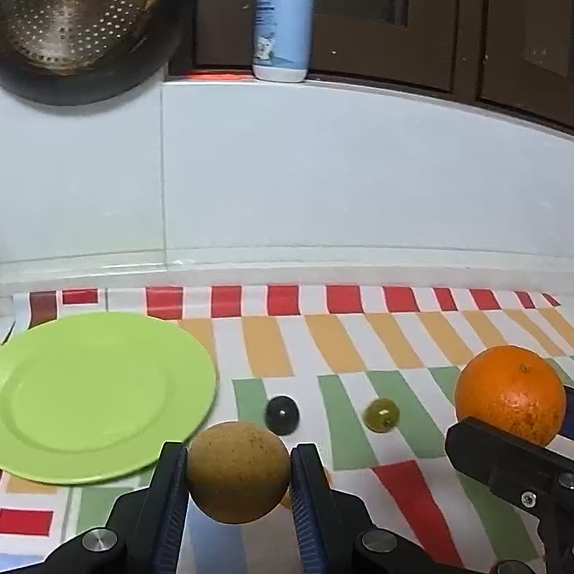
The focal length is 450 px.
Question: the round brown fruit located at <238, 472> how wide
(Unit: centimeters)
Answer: I'd estimate 2.7 centimeters.

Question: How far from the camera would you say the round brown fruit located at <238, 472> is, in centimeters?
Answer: The round brown fruit located at <238, 472> sits about 10.8 centimeters away.

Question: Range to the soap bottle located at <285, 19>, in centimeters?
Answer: 37.1 centimeters, roughly.

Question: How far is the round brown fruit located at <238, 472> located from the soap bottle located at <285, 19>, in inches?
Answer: My estimate is 17.6 inches.

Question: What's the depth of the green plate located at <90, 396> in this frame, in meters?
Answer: Estimated at 0.368 meters.

